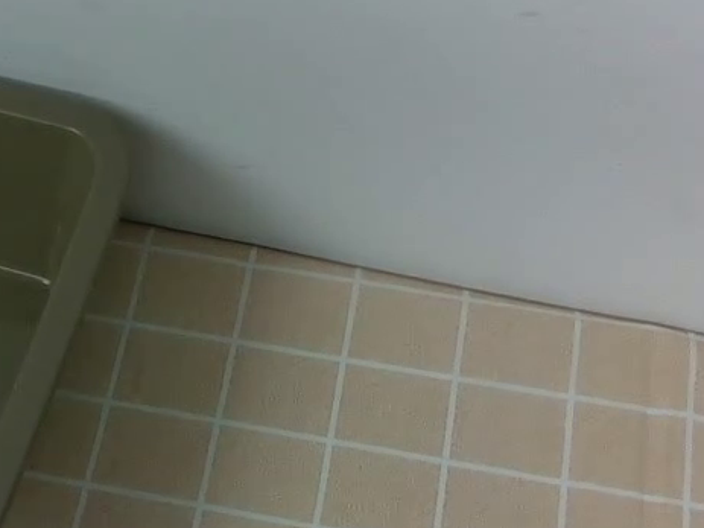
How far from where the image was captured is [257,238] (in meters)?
0.624

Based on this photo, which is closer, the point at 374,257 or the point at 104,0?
the point at 104,0

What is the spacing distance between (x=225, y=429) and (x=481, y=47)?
187mm

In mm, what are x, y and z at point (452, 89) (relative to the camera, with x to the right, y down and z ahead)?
(36, -63, 523)

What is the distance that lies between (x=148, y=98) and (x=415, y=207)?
0.392 feet

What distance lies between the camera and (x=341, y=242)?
61.5 cm

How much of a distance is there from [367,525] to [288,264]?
0.128 metres

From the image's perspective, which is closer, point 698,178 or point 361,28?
point 361,28

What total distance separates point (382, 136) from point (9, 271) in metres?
0.180

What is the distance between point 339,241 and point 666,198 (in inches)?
5.43

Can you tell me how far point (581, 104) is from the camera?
51.9 cm

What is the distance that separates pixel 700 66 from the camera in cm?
49.4

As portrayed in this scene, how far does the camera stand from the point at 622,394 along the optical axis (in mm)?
600

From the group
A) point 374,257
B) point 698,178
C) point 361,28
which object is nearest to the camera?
point 361,28

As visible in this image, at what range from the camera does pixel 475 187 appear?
568mm

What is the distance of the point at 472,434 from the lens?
583mm

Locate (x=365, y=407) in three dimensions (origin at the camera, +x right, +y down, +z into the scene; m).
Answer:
(0.006, 0.060, 0.586)

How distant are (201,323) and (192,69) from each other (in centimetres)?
11.8

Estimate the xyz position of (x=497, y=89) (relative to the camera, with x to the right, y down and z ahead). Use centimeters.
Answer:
(5.1, -6.3, 51.9)

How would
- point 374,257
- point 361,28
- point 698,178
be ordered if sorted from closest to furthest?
1. point 361,28
2. point 698,178
3. point 374,257

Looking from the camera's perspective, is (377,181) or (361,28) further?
(377,181)

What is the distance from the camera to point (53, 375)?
0.480 metres

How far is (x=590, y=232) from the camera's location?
1.898 ft
